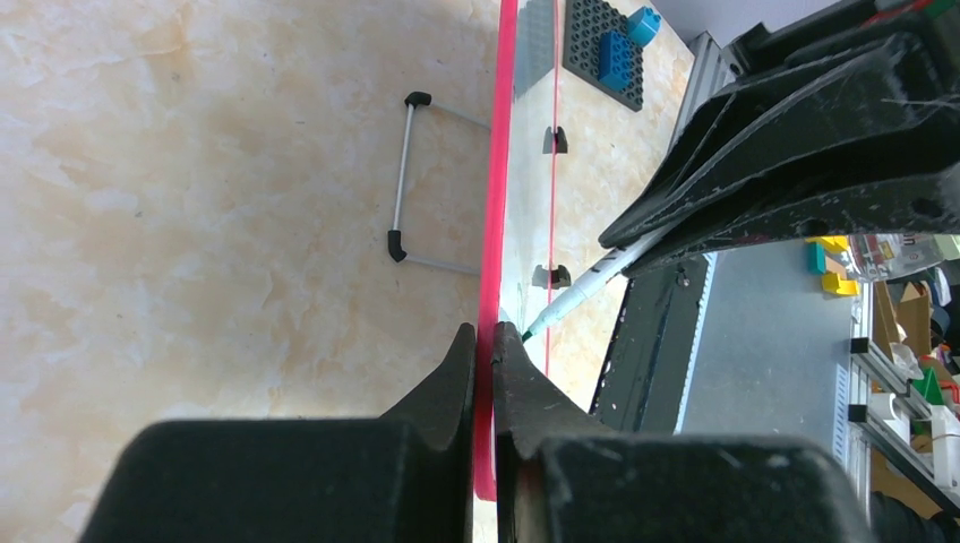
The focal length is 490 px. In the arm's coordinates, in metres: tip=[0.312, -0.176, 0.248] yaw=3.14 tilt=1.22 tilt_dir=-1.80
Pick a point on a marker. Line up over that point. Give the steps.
Marker: at (611, 265)
Spot straight below the gripper: (313, 380)
Error right in the image ≈ 0.073 m
Error up in the image ≈ 0.039 m
Image right, in the arm's axes = (cos(yaw), sin(yaw)) = (cos(3.14), sin(3.14)) = (-1.000, 0.002)
Image up, in the arm's axes = (-sin(yaw), cos(yaw)) = (-0.002, -1.000)
Move = error right * image right + error up * image up = 0.073 * (-1.000, 0.002) + 0.039 * (-0.002, -1.000) = (-0.073, -0.039) m
Target = tip + move = (0.312, -0.176) + (-0.073, -0.039) = (0.239, -0.215) m
Length of the move = sqrt((-0.073)^2 + (-0.039)^2) = 0.083 m
Lined up already (within 0.02 m)? 0.083 >= 0.02, so no
